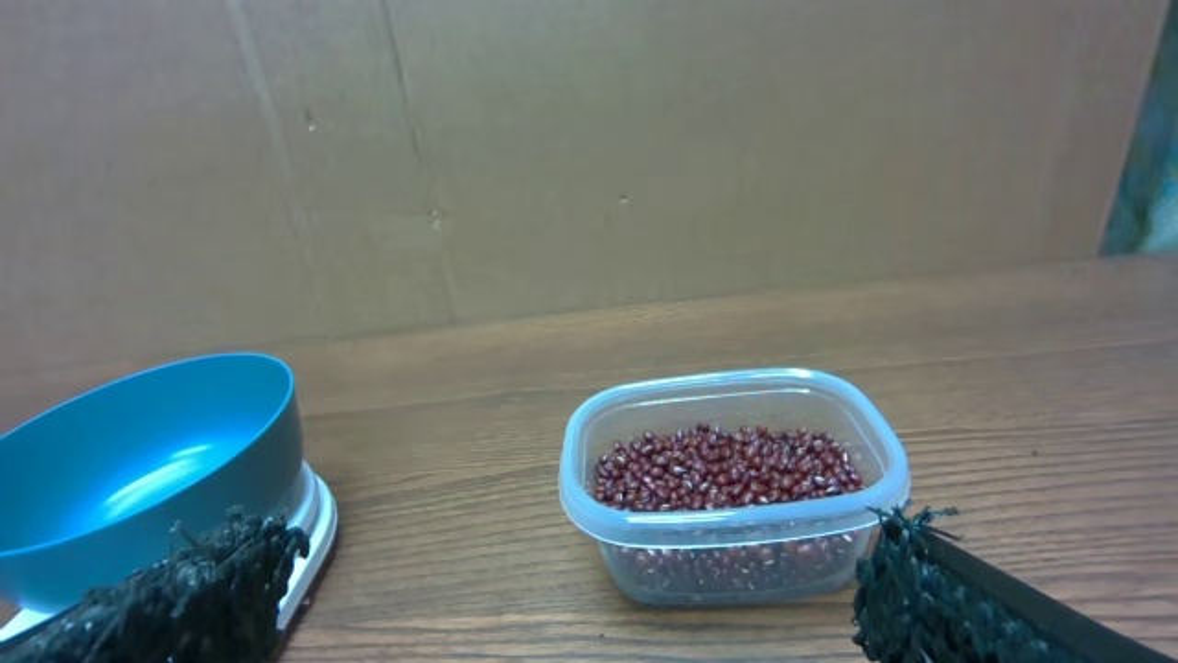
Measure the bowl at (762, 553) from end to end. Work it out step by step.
True size ≈ 14.9 cm
Opposite edges: (562, 505), (909, 472)
Apparent size = √((909 − 562)² + (505 − 472)²) = 349 px
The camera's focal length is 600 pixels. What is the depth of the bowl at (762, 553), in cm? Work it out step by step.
Depth = focal length × true size / apparent size = 600 × 14.9 / 349 = 25.6 cm
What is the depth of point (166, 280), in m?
0.633
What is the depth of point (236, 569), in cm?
7.9
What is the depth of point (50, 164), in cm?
58.3
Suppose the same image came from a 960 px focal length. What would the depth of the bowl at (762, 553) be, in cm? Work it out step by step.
Depth = focal length × true size / apparent size = 960 × 14.9 / 349 = 41.0 cm
